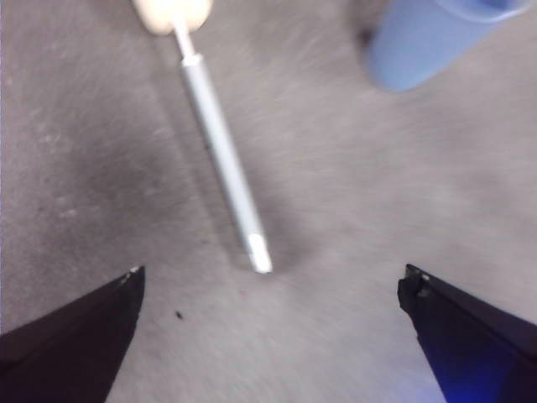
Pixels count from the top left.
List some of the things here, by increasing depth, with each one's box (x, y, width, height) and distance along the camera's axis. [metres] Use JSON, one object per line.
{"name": "silver metal rod", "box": [175, 23, 97, 250], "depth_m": 0.280}
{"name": "blue plastic cup", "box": [367, 0, 162, 92], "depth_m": 0.286}

